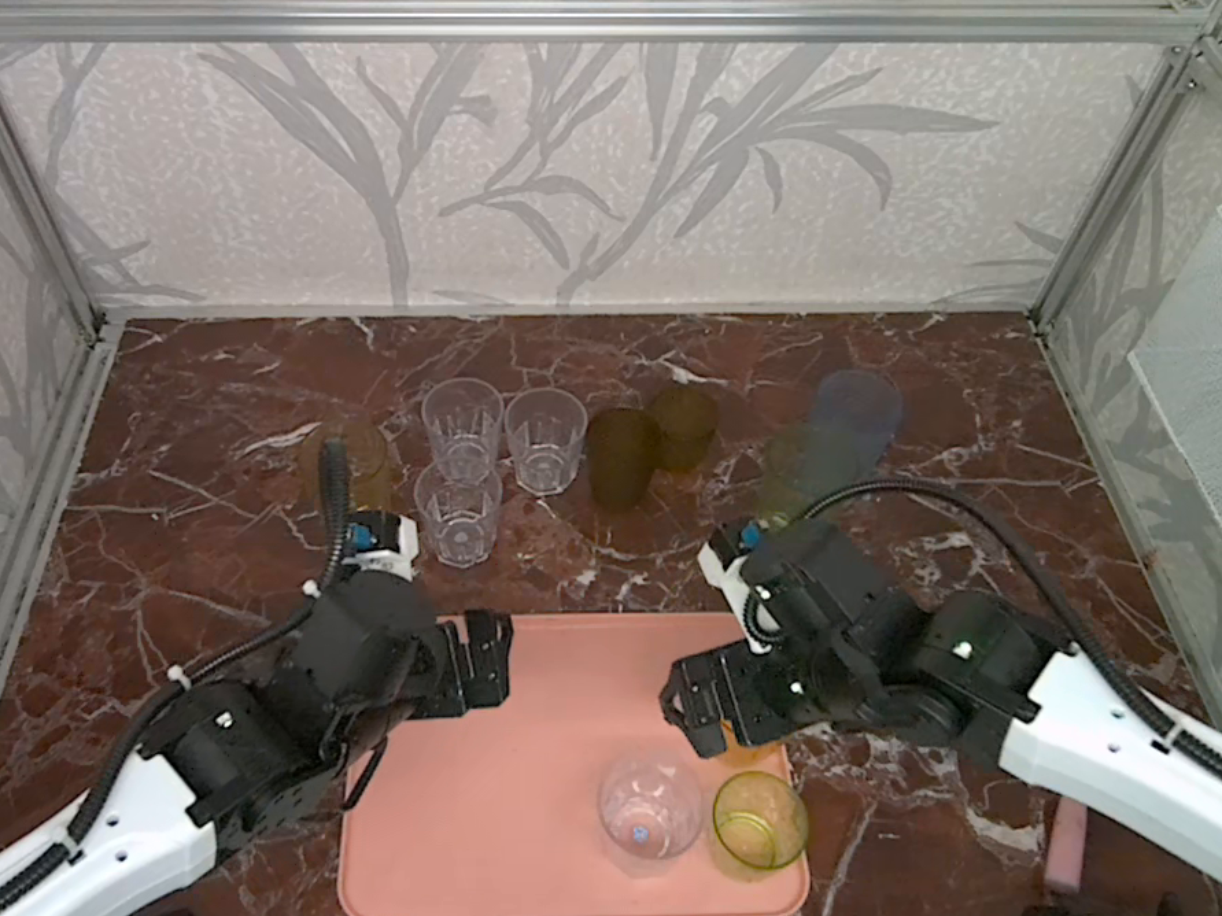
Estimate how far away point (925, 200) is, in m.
1.172
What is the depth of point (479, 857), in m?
0.831
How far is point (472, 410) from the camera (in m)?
1.101
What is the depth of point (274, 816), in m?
0.547
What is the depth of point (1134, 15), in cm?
97.6
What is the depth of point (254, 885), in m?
0.828
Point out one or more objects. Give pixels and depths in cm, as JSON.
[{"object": "green short glass", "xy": [760, 822], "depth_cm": 84.4}, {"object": "blue frosted plastic cup", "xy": [855, 417], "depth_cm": 100.7}]
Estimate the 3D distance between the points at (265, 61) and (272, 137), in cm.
9.7
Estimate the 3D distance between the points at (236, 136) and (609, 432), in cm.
51.4
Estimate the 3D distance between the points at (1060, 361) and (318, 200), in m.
0.924
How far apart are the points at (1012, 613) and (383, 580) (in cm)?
35.6
